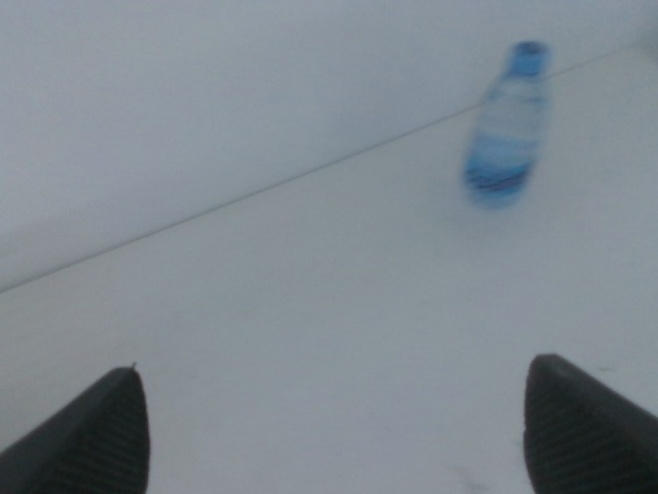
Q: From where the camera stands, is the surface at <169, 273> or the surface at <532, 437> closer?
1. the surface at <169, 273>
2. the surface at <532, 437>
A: 2. the surface at <532, 437>
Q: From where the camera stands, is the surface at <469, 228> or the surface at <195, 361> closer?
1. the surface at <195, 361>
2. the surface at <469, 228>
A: 1. the surface at <195, 361>
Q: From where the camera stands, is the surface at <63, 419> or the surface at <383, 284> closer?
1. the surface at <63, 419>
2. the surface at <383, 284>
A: 1. the surface at <63, 419>
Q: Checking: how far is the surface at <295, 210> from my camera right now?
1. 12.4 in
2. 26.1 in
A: 2. 26.1 in
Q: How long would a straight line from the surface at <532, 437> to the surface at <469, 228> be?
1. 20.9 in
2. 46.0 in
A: 1. 20.9 in
